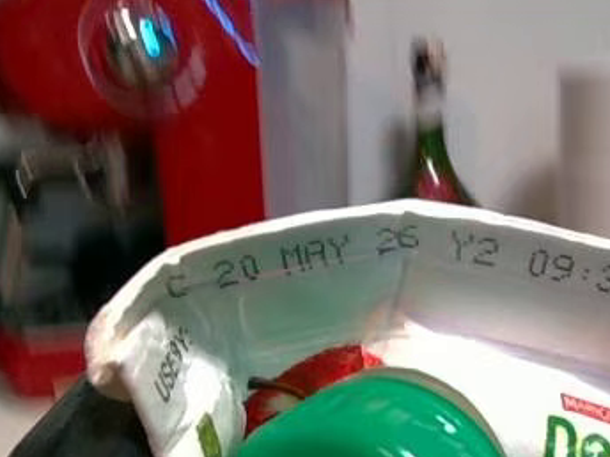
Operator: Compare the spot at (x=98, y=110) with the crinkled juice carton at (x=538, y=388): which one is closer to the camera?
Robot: crinkled juice carton at (x=538, y=388)
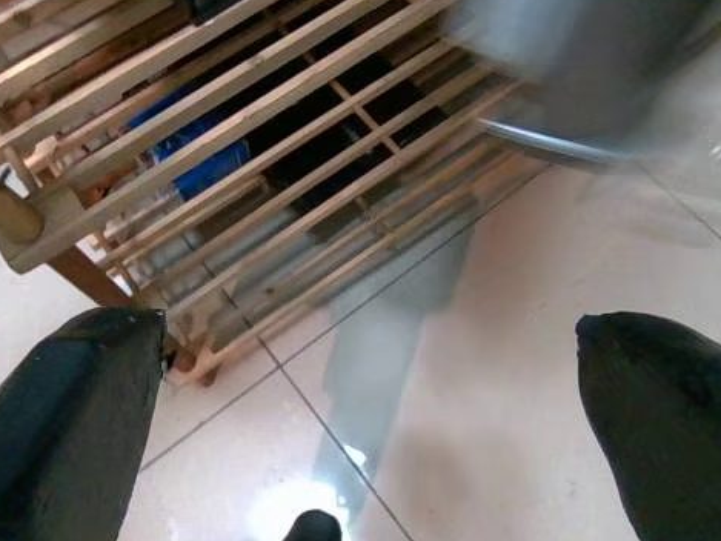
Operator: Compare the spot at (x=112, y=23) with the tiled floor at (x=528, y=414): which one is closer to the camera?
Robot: spot at (x=112, y=23)
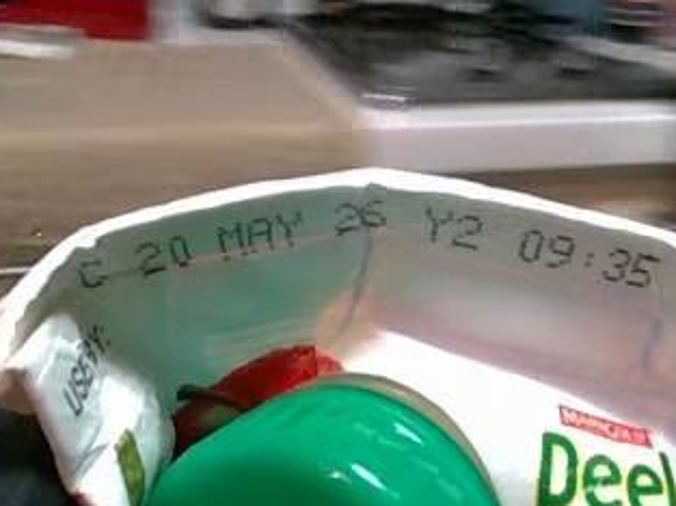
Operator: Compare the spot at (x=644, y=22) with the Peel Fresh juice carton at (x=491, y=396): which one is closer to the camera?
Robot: Peel Fresh juice carton at (x=491, y=396)
